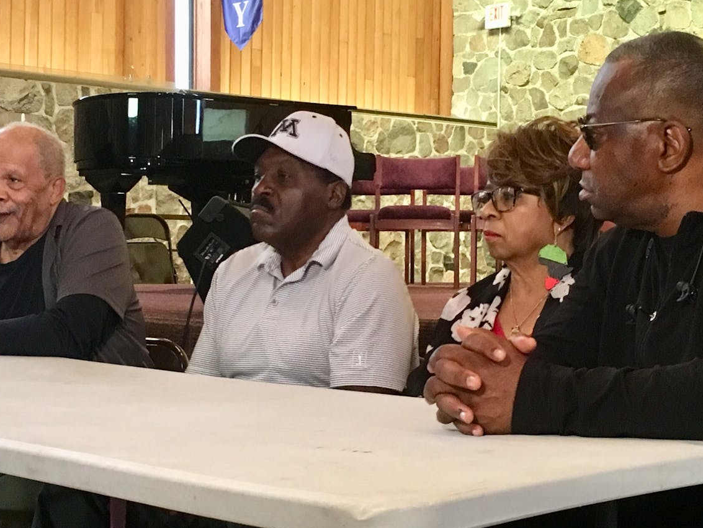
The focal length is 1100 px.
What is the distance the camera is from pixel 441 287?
704 cm

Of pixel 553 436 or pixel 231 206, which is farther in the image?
pixel 231 206

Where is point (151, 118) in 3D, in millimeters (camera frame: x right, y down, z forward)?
(-842, -611, 4619)

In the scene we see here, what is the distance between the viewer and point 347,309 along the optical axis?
2.35 m

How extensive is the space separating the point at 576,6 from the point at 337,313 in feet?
24.6

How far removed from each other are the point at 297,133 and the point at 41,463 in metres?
1.58

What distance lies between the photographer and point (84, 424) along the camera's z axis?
135 cm

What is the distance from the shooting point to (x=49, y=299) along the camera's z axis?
274 cm

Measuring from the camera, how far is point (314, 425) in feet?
4.49

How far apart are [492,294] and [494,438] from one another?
1.33 metres

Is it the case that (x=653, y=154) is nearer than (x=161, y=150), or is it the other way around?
(x=653, y=154)

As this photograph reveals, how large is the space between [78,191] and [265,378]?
16.8ft

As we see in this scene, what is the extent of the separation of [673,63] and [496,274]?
115 cm

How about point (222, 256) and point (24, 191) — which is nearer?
point (24, 191)

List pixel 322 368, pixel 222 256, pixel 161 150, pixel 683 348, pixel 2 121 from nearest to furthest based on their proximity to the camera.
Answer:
pixel 683 348 < pixel 322 368 < pixel 222 256 < pixel 161 150 < pixel 2 121

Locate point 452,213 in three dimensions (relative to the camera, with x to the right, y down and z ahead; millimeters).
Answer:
(637, -315, 6901)

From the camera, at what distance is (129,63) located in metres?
7.56

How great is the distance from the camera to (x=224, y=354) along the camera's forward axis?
98.1 inches

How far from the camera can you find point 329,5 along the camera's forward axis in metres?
8.94

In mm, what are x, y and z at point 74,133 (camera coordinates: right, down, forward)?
(-1242, -586, 4942)

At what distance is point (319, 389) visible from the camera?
1.82m

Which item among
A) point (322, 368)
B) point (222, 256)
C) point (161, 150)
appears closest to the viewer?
point (322, 368)

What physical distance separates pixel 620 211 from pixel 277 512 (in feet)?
3.07
